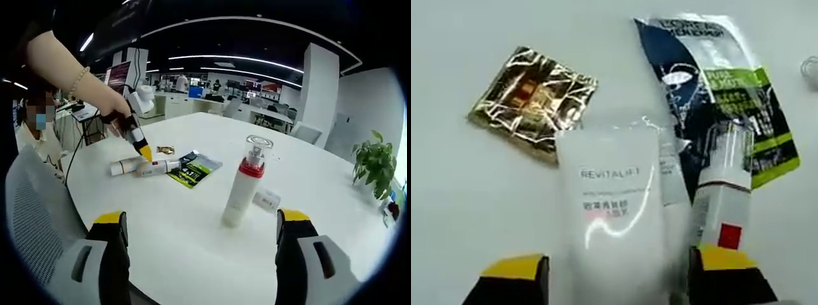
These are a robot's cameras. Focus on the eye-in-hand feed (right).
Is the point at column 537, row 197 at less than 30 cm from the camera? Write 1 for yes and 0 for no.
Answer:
1
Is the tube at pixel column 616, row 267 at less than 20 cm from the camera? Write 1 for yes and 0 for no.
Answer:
1
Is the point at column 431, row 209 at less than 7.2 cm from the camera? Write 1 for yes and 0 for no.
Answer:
0
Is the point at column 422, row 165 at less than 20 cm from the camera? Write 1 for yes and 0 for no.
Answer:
1
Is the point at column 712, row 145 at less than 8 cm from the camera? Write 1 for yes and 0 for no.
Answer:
0
